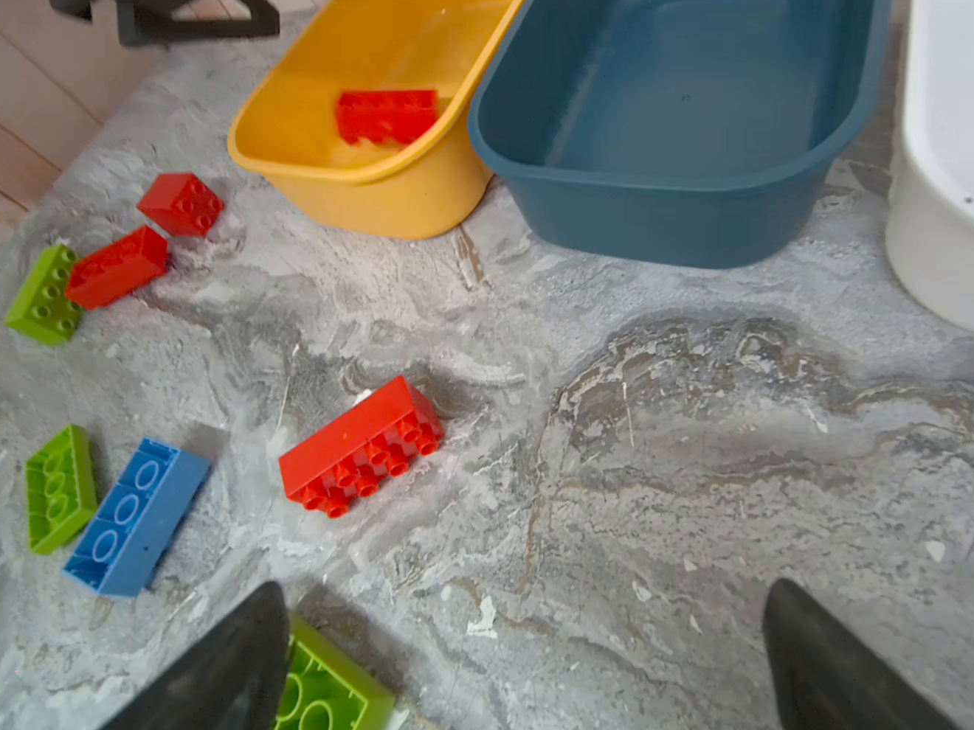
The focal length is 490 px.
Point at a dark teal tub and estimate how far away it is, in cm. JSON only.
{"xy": [678, 87], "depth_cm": 30.1}
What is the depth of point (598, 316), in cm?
24.7
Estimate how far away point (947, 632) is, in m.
0.153
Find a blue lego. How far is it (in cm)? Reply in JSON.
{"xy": [127, 539], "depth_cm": 23.8}
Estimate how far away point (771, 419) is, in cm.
19.8
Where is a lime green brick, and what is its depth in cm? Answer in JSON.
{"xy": [333, 711], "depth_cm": 17.7}
